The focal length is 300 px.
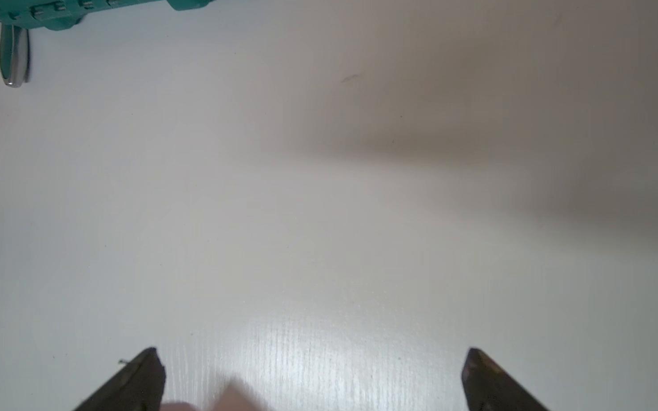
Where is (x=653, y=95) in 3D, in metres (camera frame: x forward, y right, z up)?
(0.139, 0.137, 0.044)

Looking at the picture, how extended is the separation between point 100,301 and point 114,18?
0.200 m

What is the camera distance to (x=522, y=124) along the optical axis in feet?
0.493

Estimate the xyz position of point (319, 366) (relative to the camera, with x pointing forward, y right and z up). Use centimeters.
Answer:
(18.0, -0.7, -9.0)

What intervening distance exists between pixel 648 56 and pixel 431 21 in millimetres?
90

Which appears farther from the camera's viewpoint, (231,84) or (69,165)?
(69,165)

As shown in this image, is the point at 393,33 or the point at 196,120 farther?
the point at 196,120

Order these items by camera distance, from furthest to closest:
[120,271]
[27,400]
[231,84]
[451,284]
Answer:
[27,400]
[120,271]
[231,84]
[451,284]

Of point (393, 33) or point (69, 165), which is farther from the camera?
point (69, 165)

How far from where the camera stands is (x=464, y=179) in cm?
15.7

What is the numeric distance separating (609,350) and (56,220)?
1.199 feet

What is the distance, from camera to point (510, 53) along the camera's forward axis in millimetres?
150

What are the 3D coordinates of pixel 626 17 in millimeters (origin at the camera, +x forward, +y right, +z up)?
(140, 127, 76)

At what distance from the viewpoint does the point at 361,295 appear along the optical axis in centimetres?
17.2

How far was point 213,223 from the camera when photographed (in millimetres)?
193

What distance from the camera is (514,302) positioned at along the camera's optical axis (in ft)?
0.507

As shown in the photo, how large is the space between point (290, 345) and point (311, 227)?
2.76 inches

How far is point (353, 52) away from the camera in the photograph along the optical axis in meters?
0.166

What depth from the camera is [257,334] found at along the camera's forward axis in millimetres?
189

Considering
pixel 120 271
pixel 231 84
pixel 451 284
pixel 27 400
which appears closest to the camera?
pixel 451 284

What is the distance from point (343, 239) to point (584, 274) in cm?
11.2

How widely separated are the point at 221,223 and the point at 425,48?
0.497 feet

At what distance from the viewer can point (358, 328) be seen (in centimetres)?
17.3
